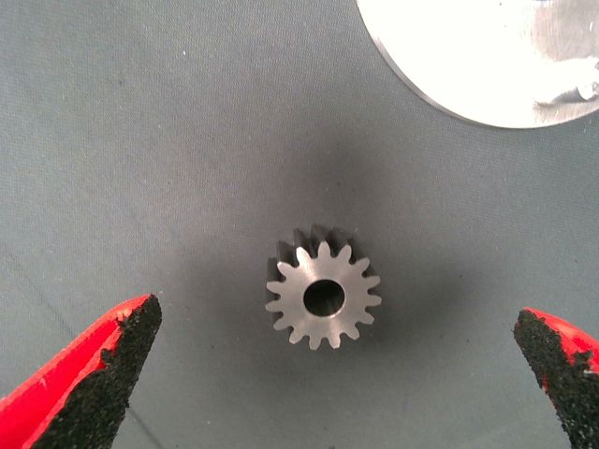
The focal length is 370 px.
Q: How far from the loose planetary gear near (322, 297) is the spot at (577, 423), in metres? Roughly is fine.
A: Around 0.08 m.
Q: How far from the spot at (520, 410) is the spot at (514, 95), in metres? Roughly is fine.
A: Around 0.15 m.
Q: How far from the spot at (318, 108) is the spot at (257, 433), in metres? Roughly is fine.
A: Around 0.14 m.
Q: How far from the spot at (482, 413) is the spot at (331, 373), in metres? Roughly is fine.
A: Around 0.08 m.
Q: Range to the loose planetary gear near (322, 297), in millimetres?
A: Around 138 mm.
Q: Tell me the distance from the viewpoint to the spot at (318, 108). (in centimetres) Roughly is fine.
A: Estimated at 13 cm.
